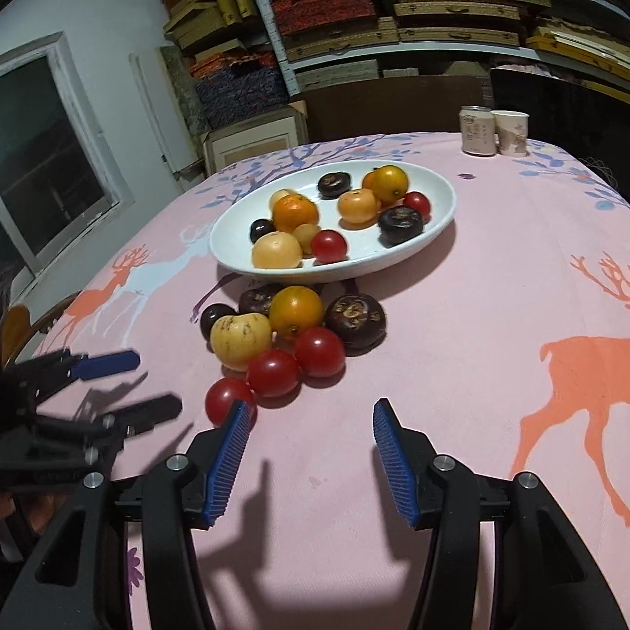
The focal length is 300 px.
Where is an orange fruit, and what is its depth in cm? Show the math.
Pixel: (292, 211)
Edge pixels: (271, 220), (315, 204)
Size in pixels = sqrt((315 - 271)**2 + (220 - 204)**2) = 47 px
Physical size ~ 4.5 cm
Distance from the camera = focal length * physical size / size in pixels = 300 * 4.5 / 47 = 28.7 cm
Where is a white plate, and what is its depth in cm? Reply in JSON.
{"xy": [368, 261], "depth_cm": 19.6}
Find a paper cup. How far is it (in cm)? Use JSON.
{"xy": [511, 123], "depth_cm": 33.2}
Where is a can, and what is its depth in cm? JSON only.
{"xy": [479, 123], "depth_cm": 35.5}
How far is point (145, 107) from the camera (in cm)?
105.5
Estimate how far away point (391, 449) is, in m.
0.089
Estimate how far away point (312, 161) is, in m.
0.534
